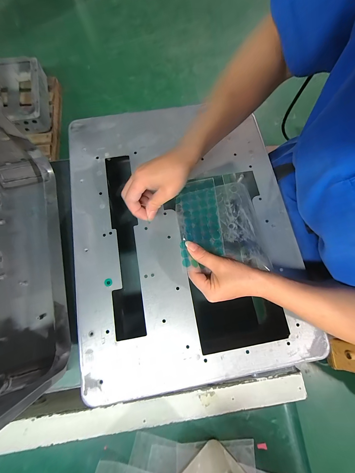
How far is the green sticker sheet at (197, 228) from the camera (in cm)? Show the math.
Opposite edges: (186, 185), (198, 267)
Physical span ~ 12.0 cm
Span in pixels = sqrt((198 - 186)**2 + (267 - 185)**2) = 83 px
Focal length ~ 200 px
Depth = focal length * physical span / span in pixels = 200 * 12.0 / 83 = 28.9 cm
